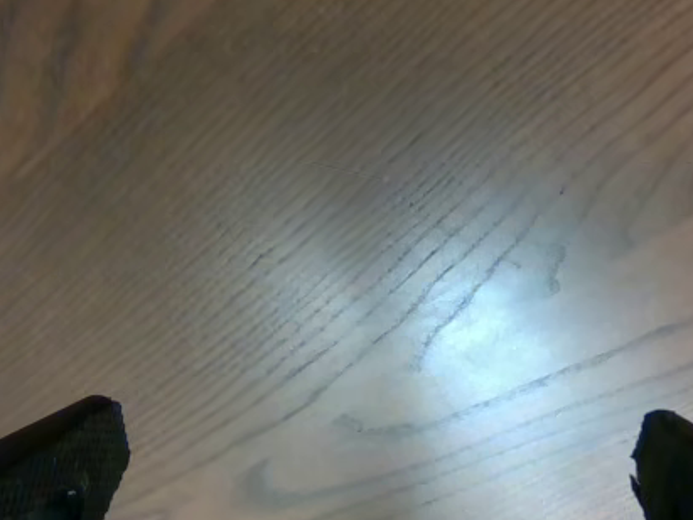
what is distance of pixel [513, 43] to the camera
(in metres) 0.19 metres
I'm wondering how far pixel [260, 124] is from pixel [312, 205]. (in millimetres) 39 millimetres
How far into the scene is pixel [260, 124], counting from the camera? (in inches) 8 inches
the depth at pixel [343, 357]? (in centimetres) 26 centimetres
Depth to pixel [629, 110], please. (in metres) 0.20 metres
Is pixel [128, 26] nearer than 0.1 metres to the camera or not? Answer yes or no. No
